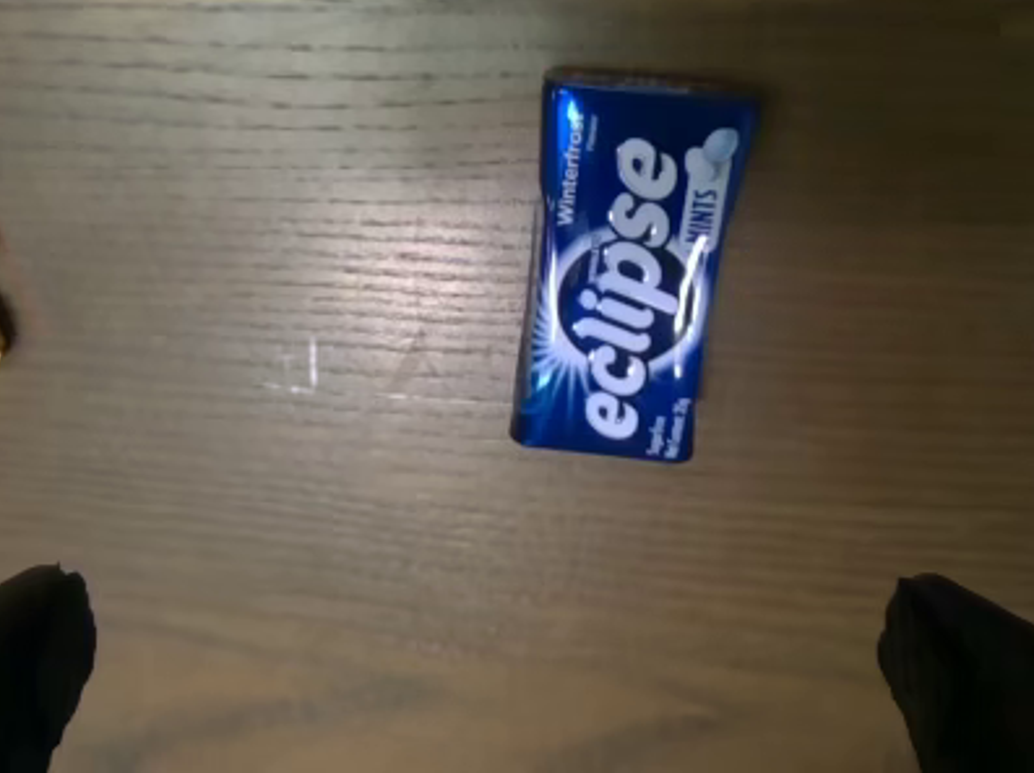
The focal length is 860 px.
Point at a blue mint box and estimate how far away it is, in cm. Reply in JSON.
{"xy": [647, 136], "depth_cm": 15.3}
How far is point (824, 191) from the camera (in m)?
0.18
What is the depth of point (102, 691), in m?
0.24
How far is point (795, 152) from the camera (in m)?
0.17
